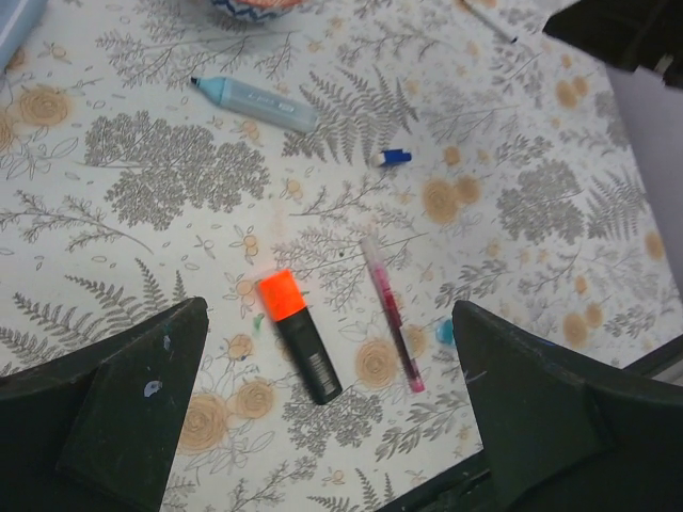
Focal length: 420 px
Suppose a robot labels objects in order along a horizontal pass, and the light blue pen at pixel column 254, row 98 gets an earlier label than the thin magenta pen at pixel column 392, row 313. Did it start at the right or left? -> Left
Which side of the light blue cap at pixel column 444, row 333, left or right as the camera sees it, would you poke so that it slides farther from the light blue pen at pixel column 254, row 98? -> Left
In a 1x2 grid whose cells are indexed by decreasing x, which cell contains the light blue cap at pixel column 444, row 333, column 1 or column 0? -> Column 0
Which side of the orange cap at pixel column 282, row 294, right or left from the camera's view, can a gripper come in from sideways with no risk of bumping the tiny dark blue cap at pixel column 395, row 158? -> Left
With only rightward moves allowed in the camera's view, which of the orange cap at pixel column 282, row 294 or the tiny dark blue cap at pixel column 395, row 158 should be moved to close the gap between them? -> The orange cap
